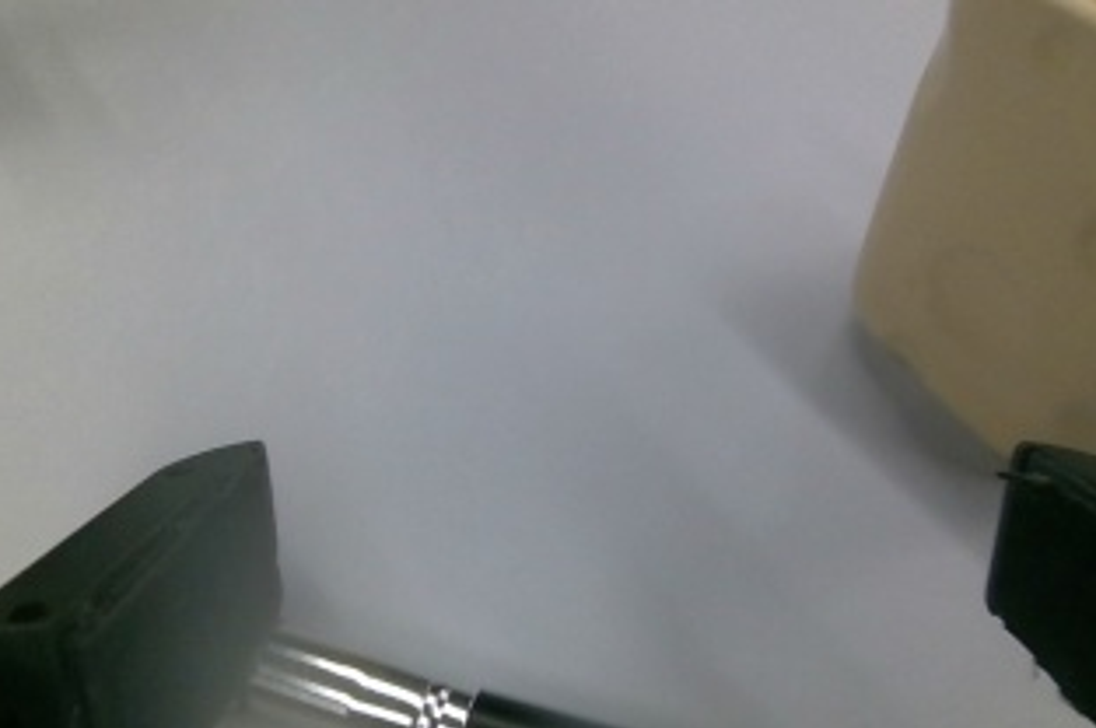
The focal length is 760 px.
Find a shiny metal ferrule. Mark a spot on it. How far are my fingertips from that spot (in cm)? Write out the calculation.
Where the fingertips would meet: at (622, 462), depth ~ 11.2 cm
Shiny metal ferrule: at (313, 680), depth ~ 17.8 cm
Ahead = object depth - fingertip depth = 17.8 - 11.2 = 6.6 cm
Right of the fingertips ~ -6.7 cm
Down from the fingertips ~ 5.5 cm
Total distance = sqrt(ahead**2 + right**2 + down**2) = sqrt(6.6**2 + (-6.7)**2 + 5.5**2) = 10.9 cm
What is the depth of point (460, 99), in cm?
29.6
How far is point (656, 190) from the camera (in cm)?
26.1
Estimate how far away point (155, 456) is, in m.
0.224
